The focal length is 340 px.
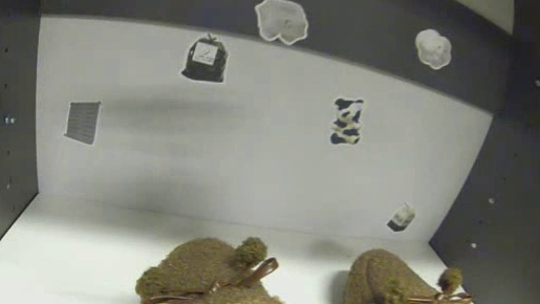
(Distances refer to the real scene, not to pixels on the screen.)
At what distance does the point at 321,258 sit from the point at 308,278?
4.4cm

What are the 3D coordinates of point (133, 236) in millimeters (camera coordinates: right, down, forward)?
(-131, 95, 299)

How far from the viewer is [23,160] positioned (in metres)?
0.261

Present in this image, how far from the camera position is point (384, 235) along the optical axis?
0.423 m

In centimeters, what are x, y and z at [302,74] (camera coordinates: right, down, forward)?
(3.3, -8.0, 30.7)

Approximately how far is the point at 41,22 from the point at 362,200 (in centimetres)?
40.3

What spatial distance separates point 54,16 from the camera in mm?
235

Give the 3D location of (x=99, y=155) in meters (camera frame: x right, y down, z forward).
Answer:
(-0.173, 0.003, 0.310)

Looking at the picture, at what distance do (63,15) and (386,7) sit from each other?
300 mm

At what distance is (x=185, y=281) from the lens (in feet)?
0.568

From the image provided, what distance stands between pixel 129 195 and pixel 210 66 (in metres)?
0.180

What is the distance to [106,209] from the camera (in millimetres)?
328

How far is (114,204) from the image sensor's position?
1.113 feet

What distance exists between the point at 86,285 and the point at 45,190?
16.5cm

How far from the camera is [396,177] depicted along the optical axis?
38.3cm

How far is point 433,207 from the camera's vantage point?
1.360 ft

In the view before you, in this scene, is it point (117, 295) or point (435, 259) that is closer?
point (117, 295)

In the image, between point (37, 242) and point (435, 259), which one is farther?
point (435, 259)

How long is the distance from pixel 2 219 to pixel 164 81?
0.694 ft

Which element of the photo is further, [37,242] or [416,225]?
[416,225]

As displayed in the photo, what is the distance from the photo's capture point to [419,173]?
38.6cm
